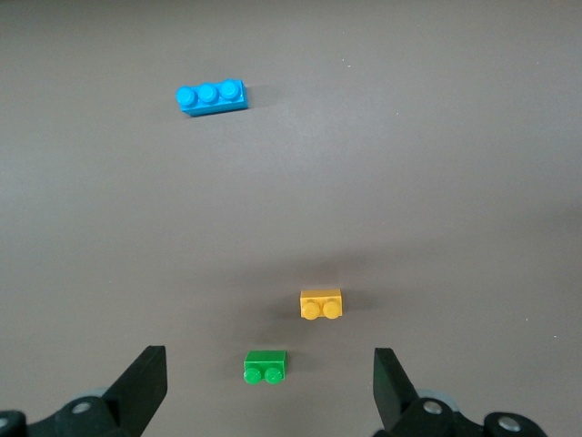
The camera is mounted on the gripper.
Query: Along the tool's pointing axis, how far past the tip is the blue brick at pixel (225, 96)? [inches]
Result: 13.6 inches
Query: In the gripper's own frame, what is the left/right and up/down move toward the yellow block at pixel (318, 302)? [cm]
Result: right: 4.7 centimetres, down: 9.2 centimetres
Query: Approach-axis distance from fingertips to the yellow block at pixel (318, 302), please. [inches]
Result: 14.4 inches
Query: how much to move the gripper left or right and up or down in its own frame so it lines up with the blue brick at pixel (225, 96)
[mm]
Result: left: 86 millimetres, up: 209 millimetres
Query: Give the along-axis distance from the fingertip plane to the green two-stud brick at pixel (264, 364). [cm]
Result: 36.2 centimetres
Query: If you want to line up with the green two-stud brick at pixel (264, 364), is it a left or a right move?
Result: left
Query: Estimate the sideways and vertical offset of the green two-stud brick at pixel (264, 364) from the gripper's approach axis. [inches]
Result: left: 1.4 inches, down: 7.4 inches
